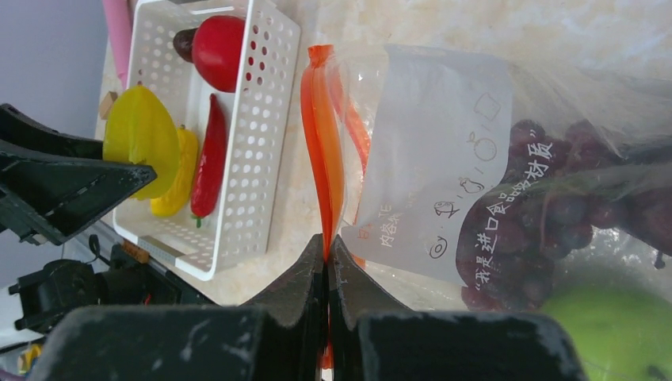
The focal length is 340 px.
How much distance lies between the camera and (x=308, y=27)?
0.378 m

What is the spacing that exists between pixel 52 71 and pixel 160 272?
0.429 meters

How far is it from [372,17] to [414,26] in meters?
0.047

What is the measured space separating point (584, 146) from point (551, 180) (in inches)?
1.29

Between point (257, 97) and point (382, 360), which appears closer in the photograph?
point (382, 360)

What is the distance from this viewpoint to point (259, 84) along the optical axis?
0.344 m

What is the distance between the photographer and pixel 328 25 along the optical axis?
36.5cm

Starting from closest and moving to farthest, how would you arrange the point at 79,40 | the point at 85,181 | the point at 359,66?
the point at 85,181
the point at 359,66
the point at 79,40

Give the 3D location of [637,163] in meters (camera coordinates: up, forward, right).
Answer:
(0.020, 0.227, 0.203)

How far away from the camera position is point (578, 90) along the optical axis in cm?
24.8

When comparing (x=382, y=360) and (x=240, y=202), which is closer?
(x=382, y=360)

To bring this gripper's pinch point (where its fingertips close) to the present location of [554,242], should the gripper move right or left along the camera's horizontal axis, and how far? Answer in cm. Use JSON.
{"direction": "right", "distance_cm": 15.7}

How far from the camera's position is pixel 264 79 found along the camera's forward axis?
346mm

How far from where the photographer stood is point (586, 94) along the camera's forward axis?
24.5cm

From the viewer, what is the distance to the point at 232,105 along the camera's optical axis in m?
0.441

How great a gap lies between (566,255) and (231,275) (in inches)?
14.49

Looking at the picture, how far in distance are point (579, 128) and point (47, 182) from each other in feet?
1.289

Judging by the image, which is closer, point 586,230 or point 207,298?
point 586,230

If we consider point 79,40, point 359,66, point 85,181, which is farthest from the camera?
point 79,40

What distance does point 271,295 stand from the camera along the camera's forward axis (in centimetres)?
8.2

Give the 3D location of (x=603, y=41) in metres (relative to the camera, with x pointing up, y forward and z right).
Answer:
(0.107, 0.240, 0.190)

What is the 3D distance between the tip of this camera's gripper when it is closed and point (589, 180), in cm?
20.1

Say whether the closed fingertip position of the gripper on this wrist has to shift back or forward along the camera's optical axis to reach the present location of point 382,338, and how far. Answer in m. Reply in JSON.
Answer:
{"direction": "back", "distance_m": 0.117}

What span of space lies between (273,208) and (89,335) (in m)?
0.376

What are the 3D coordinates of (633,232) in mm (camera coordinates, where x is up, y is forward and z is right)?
(-26, 217, 190)

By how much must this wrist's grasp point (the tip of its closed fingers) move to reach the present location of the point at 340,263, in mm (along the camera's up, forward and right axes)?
(-1, -43, 5)

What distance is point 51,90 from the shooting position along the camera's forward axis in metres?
0.621
